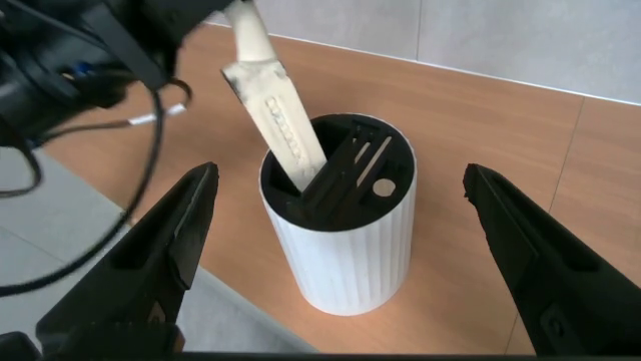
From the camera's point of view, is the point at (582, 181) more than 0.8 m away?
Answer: no
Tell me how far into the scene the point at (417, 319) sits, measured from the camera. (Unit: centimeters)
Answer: roughly 38.8 cm
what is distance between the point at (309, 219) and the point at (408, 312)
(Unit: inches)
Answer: roughly 7.9 in
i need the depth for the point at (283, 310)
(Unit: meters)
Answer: roughly 0.428 m
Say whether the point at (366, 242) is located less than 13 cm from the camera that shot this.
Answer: no
